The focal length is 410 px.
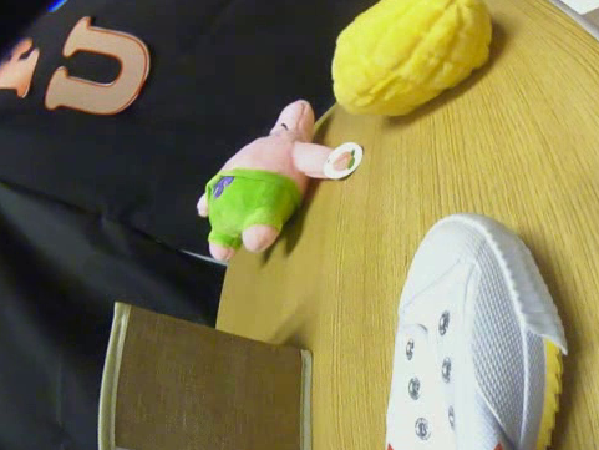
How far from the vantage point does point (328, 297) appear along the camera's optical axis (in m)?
0.352

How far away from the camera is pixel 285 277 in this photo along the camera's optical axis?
0.468 meters

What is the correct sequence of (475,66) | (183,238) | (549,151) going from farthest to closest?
1. (183,238)
2. (475,66)
3. (549,151)

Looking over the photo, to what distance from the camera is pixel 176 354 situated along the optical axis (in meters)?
0.281

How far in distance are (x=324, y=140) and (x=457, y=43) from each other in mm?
315

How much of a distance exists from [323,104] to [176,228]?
61.6 cm

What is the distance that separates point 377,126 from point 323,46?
1.205 feet

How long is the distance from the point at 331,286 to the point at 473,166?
171 millimetres

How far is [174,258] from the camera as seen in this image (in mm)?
1170

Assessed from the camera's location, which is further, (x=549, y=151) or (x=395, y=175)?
(x=395, y=175)

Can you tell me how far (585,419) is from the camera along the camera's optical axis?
11.0 centimetres

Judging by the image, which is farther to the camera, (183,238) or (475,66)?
(183,238)

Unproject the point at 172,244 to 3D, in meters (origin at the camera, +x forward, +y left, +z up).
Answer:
(1.240, 0.403, -0.043)

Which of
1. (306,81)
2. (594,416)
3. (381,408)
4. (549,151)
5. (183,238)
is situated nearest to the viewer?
(594,416)

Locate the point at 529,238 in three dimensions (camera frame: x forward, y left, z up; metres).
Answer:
(0.181, -0.114, -0.005)

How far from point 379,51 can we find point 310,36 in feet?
1.464

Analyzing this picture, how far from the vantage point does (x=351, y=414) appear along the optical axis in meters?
0.256

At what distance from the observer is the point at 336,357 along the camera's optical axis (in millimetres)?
302

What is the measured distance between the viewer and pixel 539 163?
197mm

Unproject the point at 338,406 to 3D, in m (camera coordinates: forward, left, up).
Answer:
(0.275, -0.020, -0.149)

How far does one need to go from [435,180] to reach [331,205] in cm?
16.0

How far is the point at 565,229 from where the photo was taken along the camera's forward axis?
0.536ft

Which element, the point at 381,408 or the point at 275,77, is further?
the point at 275,77
